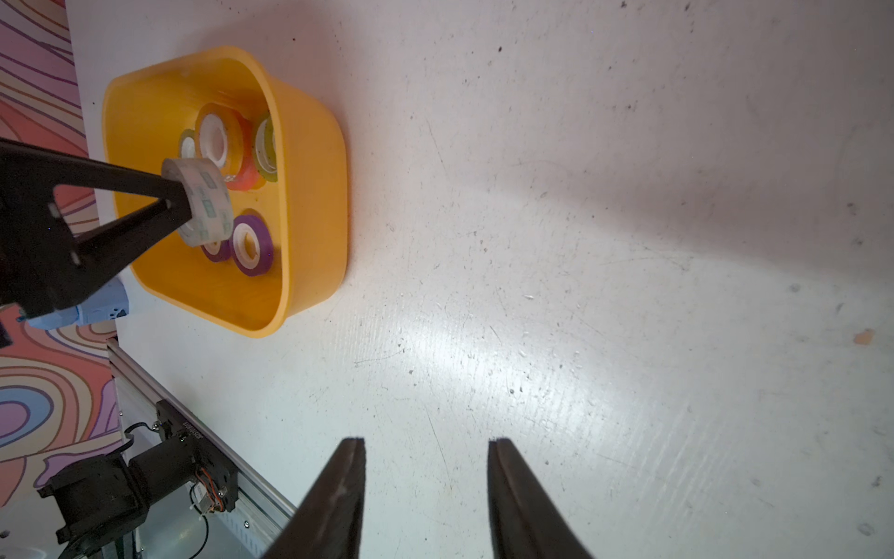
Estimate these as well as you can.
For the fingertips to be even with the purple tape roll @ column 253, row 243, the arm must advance 9 inches.
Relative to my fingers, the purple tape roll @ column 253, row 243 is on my left.
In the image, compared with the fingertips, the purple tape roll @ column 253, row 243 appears higher.
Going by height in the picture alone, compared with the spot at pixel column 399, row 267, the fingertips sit lower.
